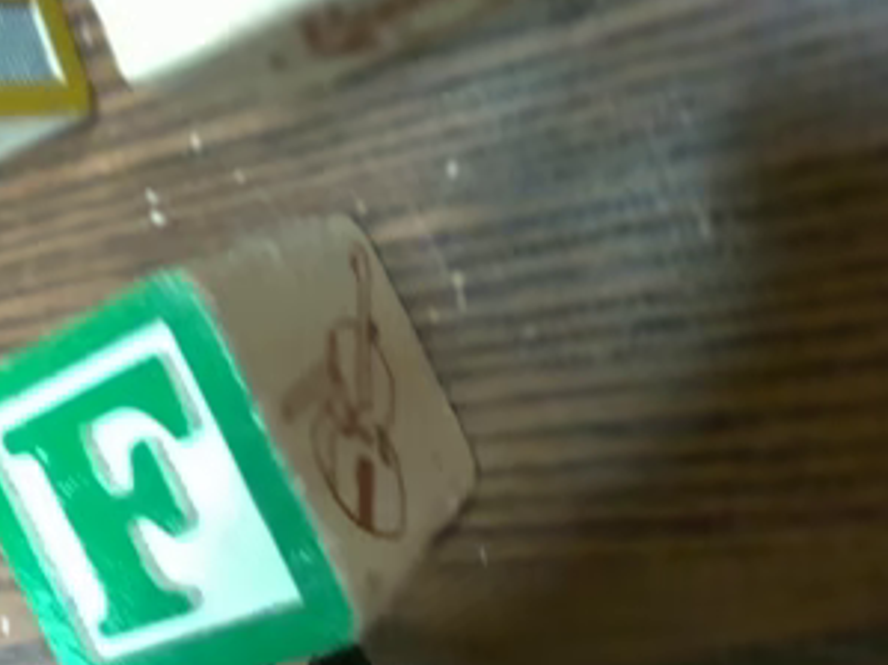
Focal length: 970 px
A grasp on the letter block at 215,449 requires a jaw opening of about 0.041 meters.
The range from the camera to the letter block at 215,449 is 0.070 meters.
